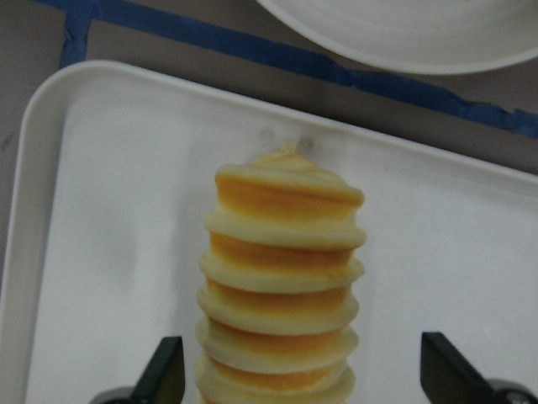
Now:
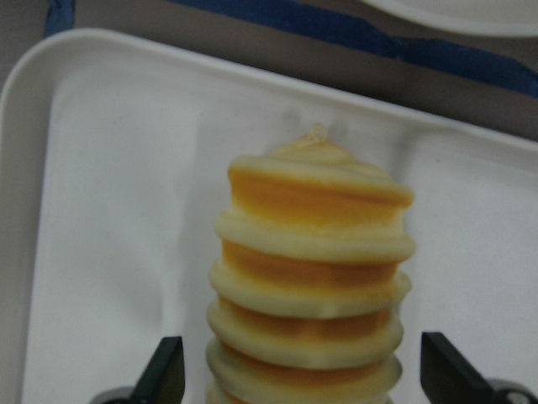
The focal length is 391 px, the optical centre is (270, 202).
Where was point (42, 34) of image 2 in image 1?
[58, 63]
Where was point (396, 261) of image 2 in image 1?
[349, 248]
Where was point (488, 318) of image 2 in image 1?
[431, 299]
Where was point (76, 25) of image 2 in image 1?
[88, 56]
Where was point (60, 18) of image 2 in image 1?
[74, 50]
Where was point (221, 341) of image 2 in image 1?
[209, 317]
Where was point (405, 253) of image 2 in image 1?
[357, 242]
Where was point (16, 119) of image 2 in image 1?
[36, 133]
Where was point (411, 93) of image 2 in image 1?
[364, 115]
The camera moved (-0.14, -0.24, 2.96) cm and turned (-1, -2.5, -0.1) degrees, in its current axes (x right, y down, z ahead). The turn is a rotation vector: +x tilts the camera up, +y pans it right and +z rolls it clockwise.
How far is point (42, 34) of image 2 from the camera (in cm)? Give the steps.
In image 1: (58, 63)
Lens distortion: small
With the camera's turn undone = (58, 63) rotated by (1, 2.5, 0.1) degrees = (79, 58)
Shift in x = 79 - 42 = 37 px
Pixels from centre = 79 - 270 = -191 px
Depth = (focal length × move right - pixels from centre × move ahead) / shift = (391 × (-0.14) - (-191) × 2.96) / 37 = (-54.74 - (-565.36)) / 37 = 510.62 / 37 = 13.8 cm
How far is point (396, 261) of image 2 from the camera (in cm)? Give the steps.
In image 1: (349, 248)
Lens distortion: small
With the camera's turn undone = (349, 248) rotated by (1, 2.5, 0.1) degrees = (367, 242)
Shift in x = 367 - 396 = -29 px
Pixels from centre = 367 - 270 = 97 px
Depth = (focal length × move right - pixels from centre × move ahead) / shift = (391 × (-0.14) - 97 × 2.96) / (-29) = (-54.74 - 287.12) / (-29) = -341.86 / (-29) = 11.8 cm
